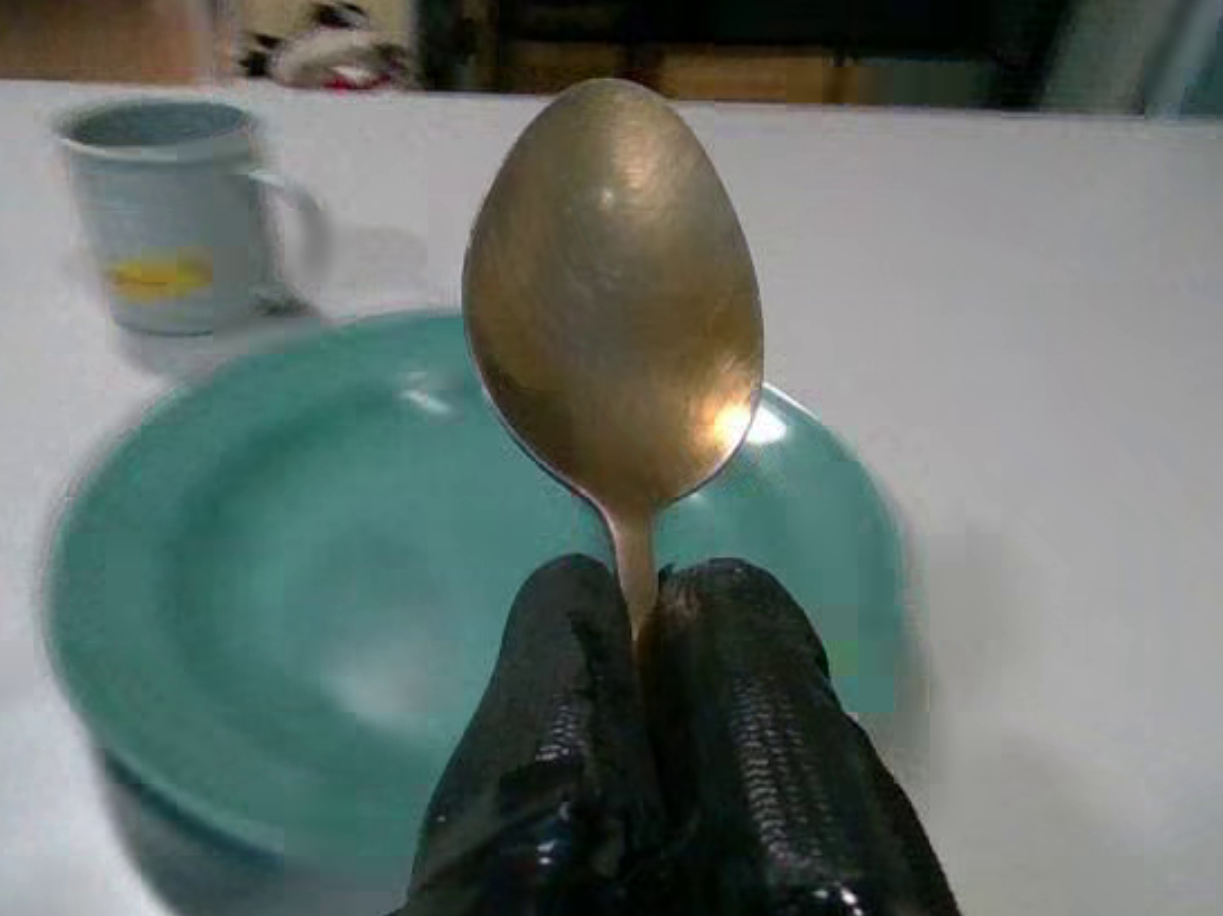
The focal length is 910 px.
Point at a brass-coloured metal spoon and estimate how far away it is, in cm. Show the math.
Position in the image: (617, 301)
Opposite edges: (502, 418), (753, 274)
Apparent size = sqrt((753 - 502)^2 + (418 - 274)^2) = 289 px
Real size ≈ 4.0 cm
Depth = focal length * real size / apparent size = 910 * 4.0 / 289 = 12.6 cm
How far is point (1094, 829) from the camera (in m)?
0.203
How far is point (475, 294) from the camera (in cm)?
12.7
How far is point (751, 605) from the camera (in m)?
0.085
